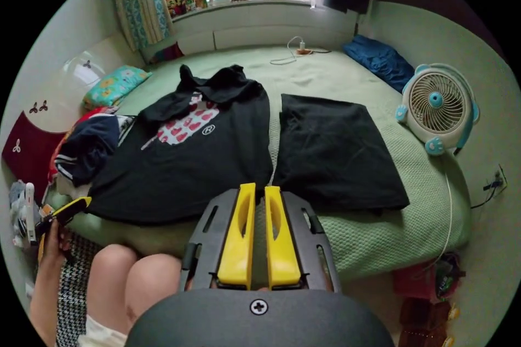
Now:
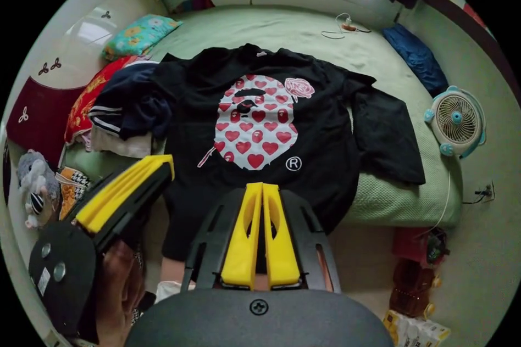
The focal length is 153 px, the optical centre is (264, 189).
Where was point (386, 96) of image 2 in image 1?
[335, 103]
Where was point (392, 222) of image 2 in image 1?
[363, 275]
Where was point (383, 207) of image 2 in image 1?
[338, 259]
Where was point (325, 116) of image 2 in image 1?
[236, 144]
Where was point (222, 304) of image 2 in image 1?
on the gripper
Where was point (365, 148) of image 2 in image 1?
[287, 174]
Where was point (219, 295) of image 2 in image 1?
on the gripper
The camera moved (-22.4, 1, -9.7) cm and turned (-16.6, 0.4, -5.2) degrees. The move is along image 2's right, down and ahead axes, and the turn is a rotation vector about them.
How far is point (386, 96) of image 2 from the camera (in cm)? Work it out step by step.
Match in image 1: (335, 103)
Lens distortion: too large to triangulate
Estimated depth ≈ 40.7 cm
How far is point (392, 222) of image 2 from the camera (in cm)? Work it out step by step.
Match in image 1: (363, 275)
Lens distortion: too large to triangulate
Estimated depth ≈ 38.4 cm
